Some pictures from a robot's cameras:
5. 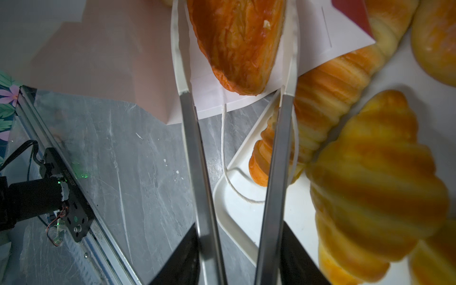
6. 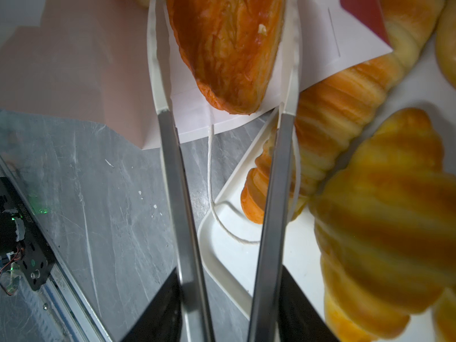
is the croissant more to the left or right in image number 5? Right.
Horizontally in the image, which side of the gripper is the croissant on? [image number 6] Right.
